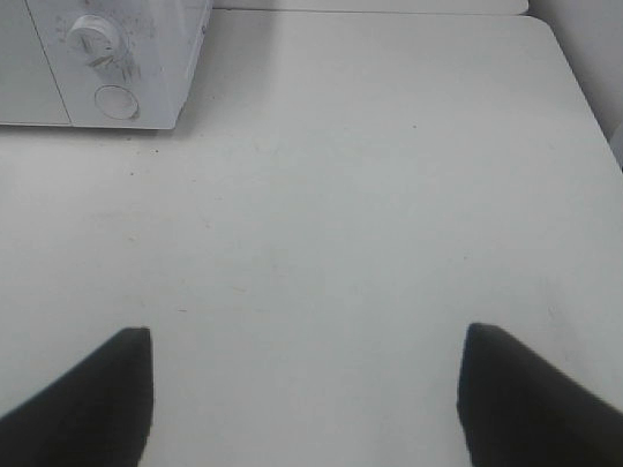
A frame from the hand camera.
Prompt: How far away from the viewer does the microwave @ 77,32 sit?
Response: 432 millimeters.

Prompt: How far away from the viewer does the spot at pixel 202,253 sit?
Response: 448 millimeters.

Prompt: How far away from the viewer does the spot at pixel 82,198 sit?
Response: 484 millimeters.

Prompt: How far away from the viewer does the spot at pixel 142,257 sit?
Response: 444 millimeters.

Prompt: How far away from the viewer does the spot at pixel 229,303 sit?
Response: 417 millimeters.

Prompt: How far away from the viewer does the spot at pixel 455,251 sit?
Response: 453 millimeters.

